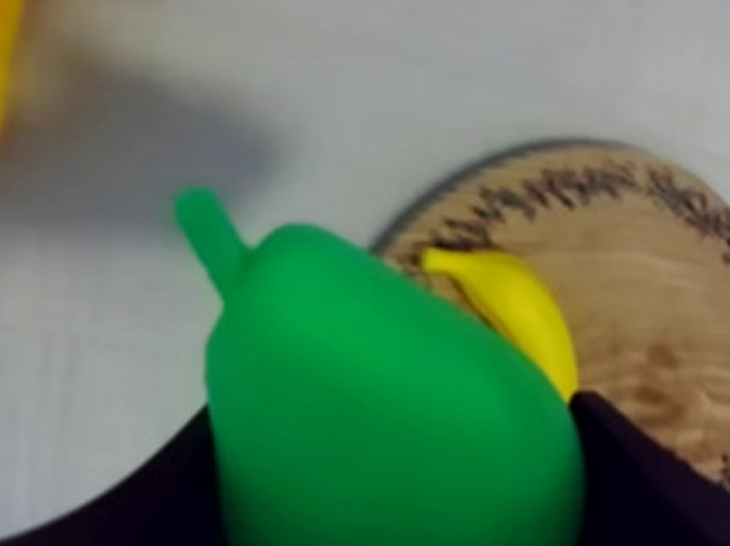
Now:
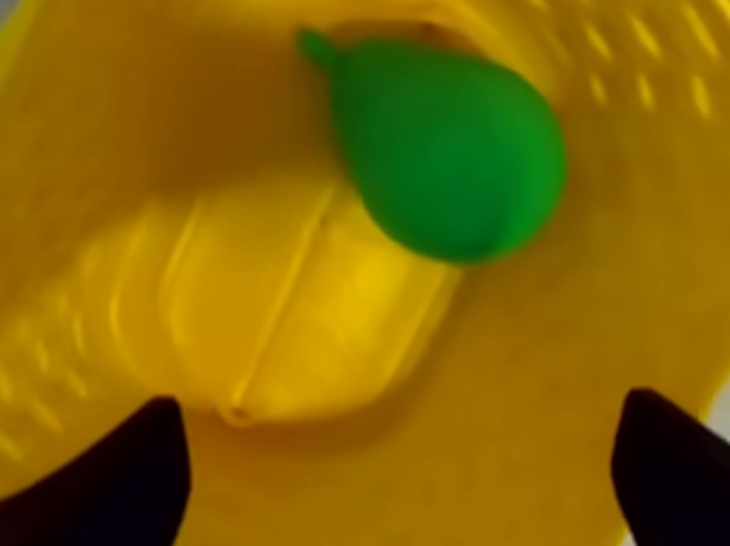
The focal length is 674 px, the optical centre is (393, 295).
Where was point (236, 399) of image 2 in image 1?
out of view
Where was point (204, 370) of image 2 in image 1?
out of view
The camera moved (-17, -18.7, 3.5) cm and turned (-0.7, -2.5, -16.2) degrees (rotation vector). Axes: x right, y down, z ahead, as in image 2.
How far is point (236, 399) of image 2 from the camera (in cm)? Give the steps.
Match in image 1: out of view, so can't triangulate
Depth by eye ≈ 24.5 cm
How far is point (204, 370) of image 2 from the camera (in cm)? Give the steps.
Match in image 1: out of view, so can't triangulate
Depth by eye ≈ 23.9 cm
